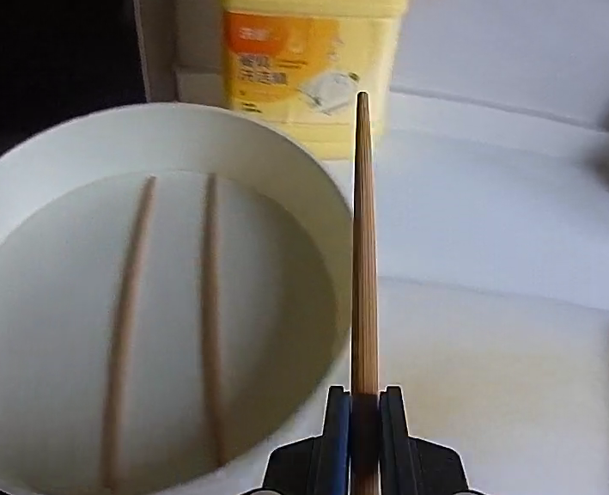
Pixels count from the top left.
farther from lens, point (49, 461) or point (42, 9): Point (42, 9).
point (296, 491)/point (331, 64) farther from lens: Point (331, 64).
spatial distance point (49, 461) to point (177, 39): 38.5 centimeters.
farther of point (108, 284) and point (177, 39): Point (177, 39).
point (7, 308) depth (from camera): 31.9 centimeters.
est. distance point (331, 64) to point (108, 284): 22.6 centimeters.
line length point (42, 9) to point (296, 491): 43.2 centimeters.
